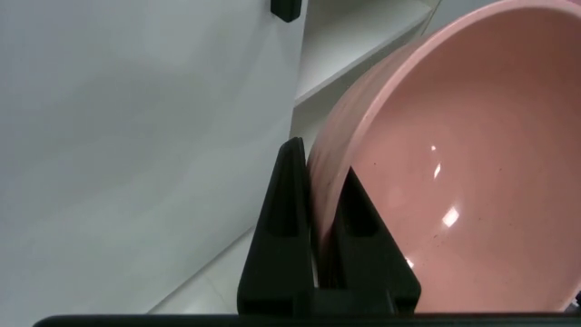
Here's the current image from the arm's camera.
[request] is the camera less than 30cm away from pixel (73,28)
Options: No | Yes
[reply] Yes
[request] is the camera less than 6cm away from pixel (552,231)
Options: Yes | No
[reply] No
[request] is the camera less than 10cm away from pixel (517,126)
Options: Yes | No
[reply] No
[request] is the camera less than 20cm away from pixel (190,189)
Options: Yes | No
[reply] No
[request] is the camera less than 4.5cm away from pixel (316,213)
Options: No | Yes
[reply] No
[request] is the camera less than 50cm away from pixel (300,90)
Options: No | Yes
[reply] Yes
